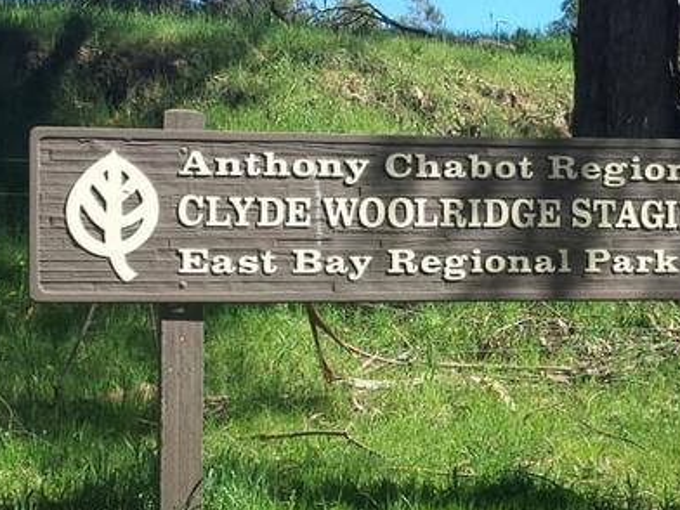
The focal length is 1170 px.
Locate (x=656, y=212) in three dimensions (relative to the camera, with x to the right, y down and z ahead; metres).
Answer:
(1.29, -0.17, 4.71)

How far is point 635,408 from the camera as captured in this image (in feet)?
21.4

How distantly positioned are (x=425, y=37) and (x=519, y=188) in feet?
27.8

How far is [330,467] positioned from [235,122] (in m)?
4.89

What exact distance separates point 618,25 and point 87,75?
4.53m

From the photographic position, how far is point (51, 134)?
4382 millimetres

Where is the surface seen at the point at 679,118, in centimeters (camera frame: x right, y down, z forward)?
(248, -100, 847)

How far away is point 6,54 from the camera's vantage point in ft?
33.6

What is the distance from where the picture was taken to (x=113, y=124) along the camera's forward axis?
962 centimetres

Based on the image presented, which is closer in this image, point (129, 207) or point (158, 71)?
point (129, 207)

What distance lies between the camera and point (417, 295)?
4.58 meters

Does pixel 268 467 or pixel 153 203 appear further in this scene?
pixel 268 467

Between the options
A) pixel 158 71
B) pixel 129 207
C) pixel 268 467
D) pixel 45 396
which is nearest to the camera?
pixel 129 207

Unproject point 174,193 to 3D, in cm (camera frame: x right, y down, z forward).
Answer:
(-62, -23, 447)

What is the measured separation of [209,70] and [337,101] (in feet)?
3.82

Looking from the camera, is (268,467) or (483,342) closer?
(268,467)

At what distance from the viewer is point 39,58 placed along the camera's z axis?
405 inches

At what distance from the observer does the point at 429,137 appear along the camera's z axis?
4.62 meters

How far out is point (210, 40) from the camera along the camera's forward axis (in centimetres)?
1084

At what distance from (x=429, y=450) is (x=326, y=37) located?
663cm

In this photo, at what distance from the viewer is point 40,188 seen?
4.36m

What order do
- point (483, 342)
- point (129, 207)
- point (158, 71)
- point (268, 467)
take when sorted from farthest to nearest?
point (158, 71), point (483, 342), point (268, 467), point (129, 207)

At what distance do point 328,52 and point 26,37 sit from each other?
272 centimetres
